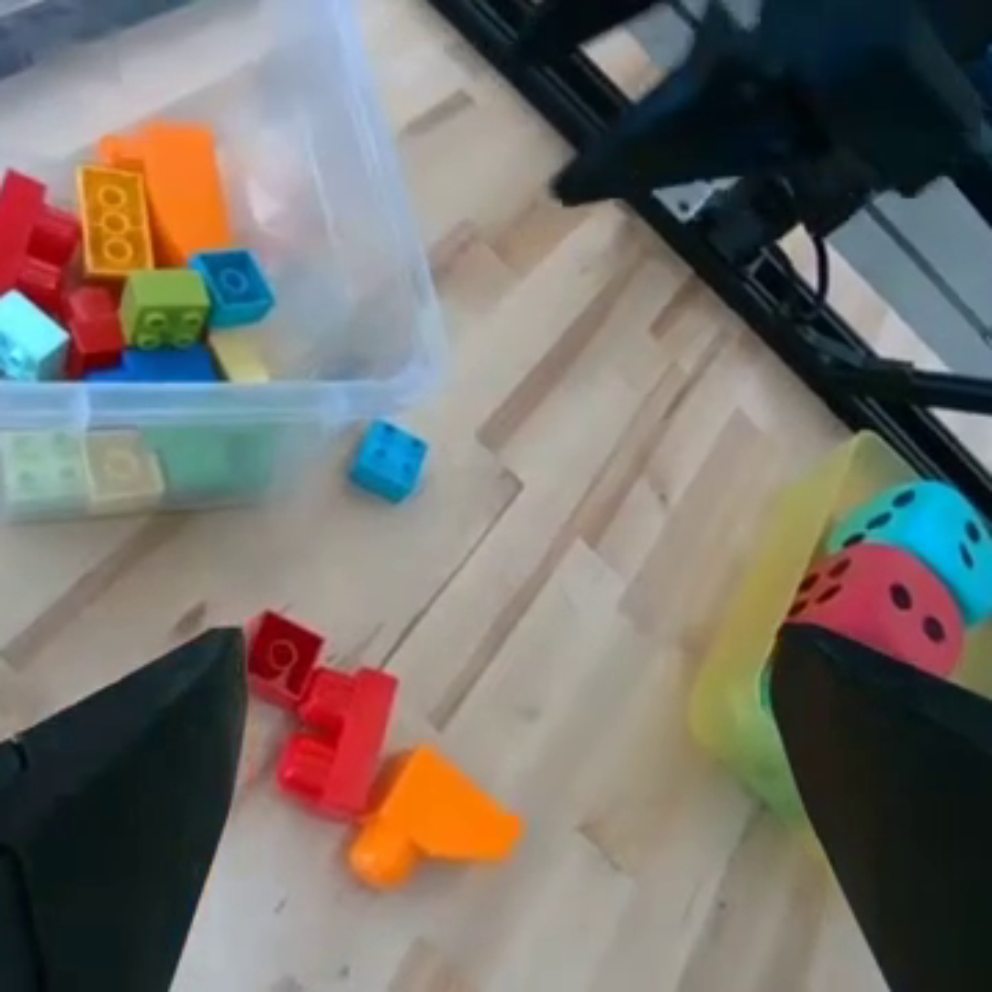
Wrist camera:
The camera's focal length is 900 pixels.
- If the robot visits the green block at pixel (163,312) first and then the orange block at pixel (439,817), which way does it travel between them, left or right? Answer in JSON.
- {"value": "right"}
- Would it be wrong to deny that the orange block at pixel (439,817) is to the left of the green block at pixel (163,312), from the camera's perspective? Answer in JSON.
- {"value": "no"}
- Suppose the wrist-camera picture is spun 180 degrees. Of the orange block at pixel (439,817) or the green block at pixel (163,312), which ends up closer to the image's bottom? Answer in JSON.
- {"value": "the green block"}
